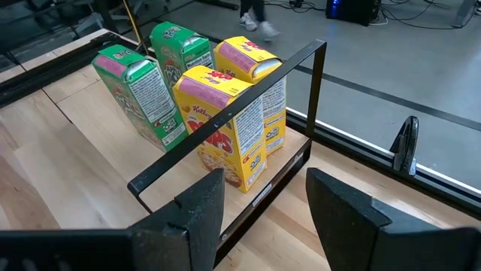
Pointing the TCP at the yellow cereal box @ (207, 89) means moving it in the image up.
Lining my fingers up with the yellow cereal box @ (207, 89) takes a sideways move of 4 cm to the left.
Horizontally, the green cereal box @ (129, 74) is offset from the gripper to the left.
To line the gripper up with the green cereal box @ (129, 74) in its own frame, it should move 13 cm to the left and 3 cm up.
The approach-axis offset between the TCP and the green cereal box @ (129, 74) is 15 cm.
